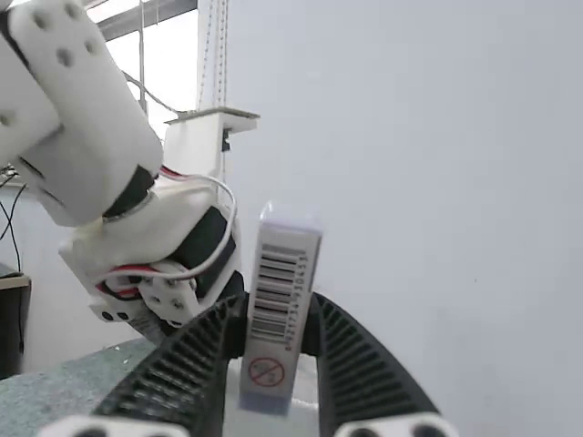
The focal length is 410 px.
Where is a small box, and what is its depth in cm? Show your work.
Pixel: (276, 313)
Edge pixels: (249, 305), (306, 314)
Apparent size = √((306 − 249)² + (314 − 305)²) = 58 px
Physical size ≈ 1.6 cm
Depth = focal length × physical size / apparent size = 410 × 1.6 / 58 = 11.3 cm
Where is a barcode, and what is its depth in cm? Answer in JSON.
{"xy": [275, 277], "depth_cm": 10.9}
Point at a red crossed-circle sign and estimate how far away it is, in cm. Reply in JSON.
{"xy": [265, 371], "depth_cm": 12.0}
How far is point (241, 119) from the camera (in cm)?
21.6
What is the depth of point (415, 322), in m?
0.41
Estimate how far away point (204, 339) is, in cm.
10.0
